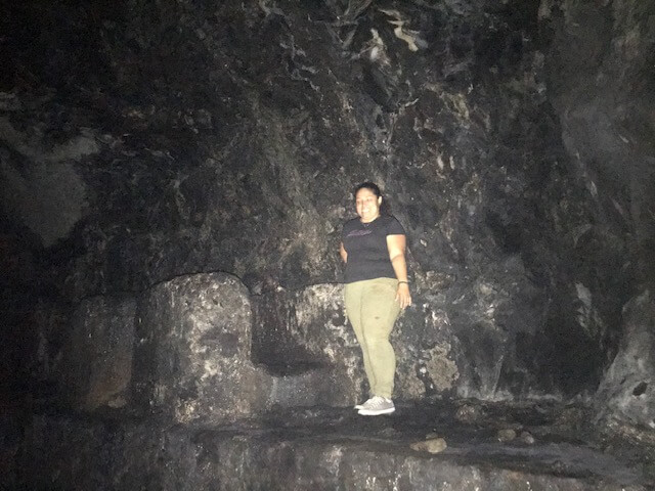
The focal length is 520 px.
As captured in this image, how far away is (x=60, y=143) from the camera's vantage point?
5777 millimetres

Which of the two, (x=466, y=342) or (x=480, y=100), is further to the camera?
(x=466, y=342)

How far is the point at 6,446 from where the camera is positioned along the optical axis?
543 cm

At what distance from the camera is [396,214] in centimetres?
481

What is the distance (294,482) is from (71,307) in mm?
3825

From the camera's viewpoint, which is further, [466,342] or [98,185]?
[98,185]

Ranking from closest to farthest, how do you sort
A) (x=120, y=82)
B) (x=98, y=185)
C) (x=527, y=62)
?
(x=527, y=62)
(x=120, y=82)
(x=98, y=185)

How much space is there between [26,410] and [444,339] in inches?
173

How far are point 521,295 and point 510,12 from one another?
208 centimetres

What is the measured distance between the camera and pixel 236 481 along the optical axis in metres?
3.81

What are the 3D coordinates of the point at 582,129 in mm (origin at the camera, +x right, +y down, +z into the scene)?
(1678, -763, 3441)

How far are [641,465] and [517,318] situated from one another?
1502 mm

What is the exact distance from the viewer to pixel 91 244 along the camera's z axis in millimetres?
6215

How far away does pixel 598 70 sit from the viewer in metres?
3.28

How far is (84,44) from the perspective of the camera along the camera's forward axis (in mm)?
4781

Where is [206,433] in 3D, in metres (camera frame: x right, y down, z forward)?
(-0.92, 1.42, 3.97)

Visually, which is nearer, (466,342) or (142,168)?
(466,342)

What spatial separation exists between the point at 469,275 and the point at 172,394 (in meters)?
2.63

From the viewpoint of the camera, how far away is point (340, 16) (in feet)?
13.5

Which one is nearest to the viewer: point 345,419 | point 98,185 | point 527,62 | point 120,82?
point 527,62

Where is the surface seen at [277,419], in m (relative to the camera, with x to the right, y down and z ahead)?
(-0.40, 1.42, 4.25)

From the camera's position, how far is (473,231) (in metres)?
4.26

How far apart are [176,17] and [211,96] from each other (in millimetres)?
785
